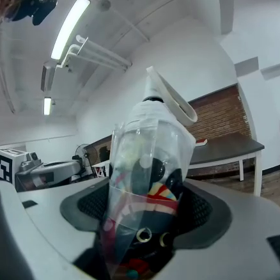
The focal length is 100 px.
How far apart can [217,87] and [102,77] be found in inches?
117.39

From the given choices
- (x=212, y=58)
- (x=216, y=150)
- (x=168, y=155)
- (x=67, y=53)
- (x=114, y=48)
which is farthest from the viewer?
(x=114, y=48)

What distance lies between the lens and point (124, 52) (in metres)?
1.82

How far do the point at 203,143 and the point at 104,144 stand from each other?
299.7 centimetres

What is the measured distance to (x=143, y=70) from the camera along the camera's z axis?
69.18 inches

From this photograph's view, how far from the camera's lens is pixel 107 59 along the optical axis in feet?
5.40

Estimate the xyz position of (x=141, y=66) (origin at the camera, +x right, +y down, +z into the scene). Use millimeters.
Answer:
(6, -1601, 1774)

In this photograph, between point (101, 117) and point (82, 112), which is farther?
point (82, 112)

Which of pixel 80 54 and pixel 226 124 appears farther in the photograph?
pixel 80 54

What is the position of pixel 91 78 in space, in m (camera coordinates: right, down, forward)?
(-1.517, -1.822, 2.436)

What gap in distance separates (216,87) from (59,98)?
4597 millimetres

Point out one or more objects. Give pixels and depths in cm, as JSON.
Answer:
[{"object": "umbrella", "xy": [146, 154], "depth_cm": 5.6}]

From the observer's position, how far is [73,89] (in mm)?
2686

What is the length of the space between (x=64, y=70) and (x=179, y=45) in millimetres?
2784

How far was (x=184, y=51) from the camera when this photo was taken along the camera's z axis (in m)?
1.18

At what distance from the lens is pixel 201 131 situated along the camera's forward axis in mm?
1456

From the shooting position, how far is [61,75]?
1.92 metres

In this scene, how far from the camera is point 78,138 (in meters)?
4.63
